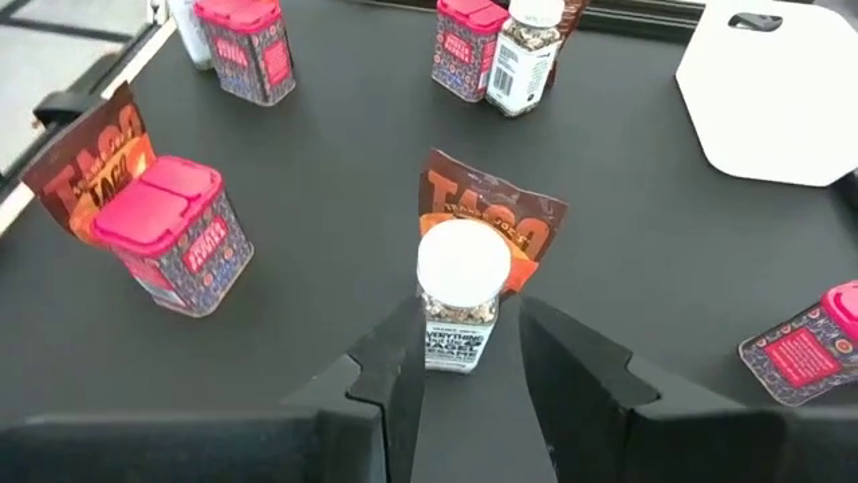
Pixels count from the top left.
(1) If you faced the camera, which of your ears, left or right, would be nearer to the pink box at [168, 227]?
Solution: Right.
(2) Assuming x increases rightward, does the pink box at [168, 227] have a larger x-coordinate than the image's centre pixel?
Solution: No.
